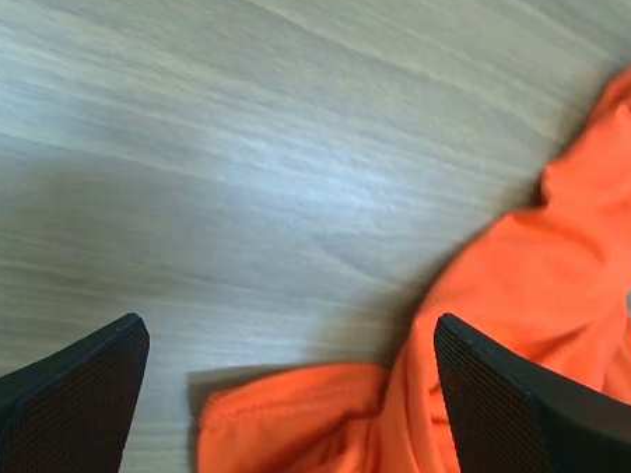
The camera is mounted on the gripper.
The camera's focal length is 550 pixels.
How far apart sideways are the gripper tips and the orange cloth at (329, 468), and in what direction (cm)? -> Right by 1.4 centimetres
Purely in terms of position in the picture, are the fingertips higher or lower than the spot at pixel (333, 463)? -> Higher
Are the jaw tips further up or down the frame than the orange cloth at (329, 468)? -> Up
